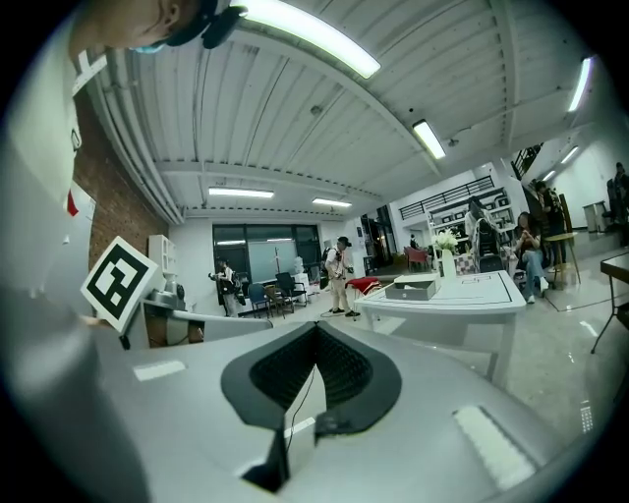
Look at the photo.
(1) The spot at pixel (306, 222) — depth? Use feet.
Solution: 16.2
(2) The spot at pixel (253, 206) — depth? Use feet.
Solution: 12.2
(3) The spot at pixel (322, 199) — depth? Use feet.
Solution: 10.7
